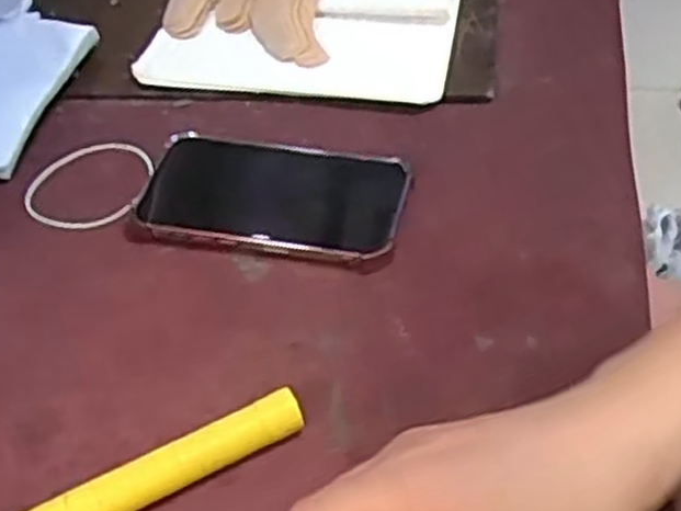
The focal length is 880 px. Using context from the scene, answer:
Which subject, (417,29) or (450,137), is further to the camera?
(417,29)

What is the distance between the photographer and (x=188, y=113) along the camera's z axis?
1.840 ft

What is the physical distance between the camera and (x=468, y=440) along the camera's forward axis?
0.280 m

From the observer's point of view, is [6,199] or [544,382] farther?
[6,199]

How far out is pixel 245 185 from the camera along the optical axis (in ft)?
1.665

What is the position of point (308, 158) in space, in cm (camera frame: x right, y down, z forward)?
(-1.8, -5.8, 52.0)

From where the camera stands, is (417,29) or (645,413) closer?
(645,413)

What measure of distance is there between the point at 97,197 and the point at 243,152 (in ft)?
0.289

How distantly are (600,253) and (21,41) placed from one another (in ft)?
1.350

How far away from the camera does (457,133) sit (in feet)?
1.728

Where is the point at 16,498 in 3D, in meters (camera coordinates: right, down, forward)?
(-0.141, 0.106, 0.417)

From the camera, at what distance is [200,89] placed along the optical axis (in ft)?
1.879

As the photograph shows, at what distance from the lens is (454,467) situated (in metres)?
0.272

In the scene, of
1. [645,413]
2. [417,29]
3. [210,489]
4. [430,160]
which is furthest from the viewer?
[417,29]

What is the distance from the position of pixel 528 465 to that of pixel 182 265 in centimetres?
27.2

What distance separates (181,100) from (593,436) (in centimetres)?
38.1

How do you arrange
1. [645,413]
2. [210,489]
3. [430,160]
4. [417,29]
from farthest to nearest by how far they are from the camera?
[417,29] → [430,160] → [210,489] → [645,413]

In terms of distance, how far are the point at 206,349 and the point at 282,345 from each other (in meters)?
0.038

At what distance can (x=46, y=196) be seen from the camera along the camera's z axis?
53.3 cm

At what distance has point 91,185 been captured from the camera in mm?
535

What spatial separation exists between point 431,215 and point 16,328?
0.734ft

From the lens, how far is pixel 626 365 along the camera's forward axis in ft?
0.984

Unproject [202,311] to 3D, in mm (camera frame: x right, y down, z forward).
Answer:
(-70, 28, 467)
